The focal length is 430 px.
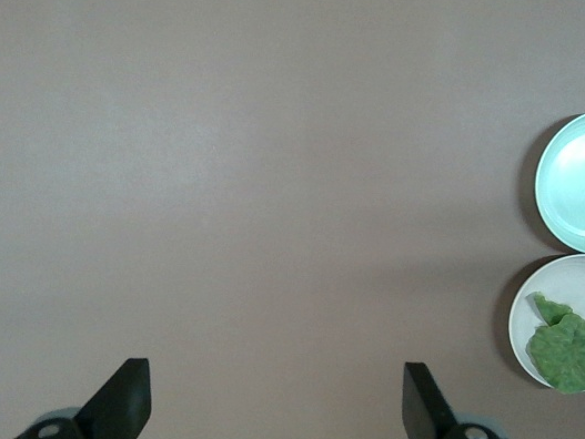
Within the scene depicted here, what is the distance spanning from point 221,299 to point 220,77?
31.1cm

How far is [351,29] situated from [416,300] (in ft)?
1.272

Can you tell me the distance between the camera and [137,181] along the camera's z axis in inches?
23.88

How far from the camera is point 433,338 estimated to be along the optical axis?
0.616 meters

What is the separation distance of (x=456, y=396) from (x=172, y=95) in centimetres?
59.2

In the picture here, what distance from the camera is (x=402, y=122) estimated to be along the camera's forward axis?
0.586 metres

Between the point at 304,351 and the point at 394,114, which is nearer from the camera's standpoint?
the point at 394,114

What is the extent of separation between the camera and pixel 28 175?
0.611 metres

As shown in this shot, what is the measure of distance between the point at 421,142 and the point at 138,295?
45.5 centimetres

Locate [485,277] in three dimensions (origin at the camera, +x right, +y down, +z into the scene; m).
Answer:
(0.276, 0.083, 0.604)

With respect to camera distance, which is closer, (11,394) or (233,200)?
(233,200)

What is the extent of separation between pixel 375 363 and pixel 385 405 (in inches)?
2.64

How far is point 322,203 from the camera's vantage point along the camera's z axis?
60.1cm

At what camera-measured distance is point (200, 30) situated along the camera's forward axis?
1.912ft

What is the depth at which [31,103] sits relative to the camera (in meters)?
0.600

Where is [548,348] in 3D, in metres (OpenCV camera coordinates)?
(0.365, 0.184, 0.597)

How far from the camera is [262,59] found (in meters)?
0.584

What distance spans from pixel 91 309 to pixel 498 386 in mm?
606

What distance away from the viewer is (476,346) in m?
0.615

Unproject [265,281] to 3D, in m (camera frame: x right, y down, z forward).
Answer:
(-0.038, 0.088, 0.615)

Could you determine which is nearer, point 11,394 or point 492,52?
point 492,52
